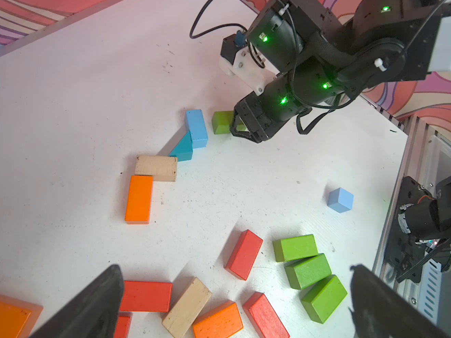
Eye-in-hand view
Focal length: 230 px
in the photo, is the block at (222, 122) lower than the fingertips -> No
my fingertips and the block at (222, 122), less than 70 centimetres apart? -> Yes
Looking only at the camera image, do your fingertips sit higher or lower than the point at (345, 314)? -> Higher
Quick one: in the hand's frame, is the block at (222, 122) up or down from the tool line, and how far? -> Down: 5.9 centimetres
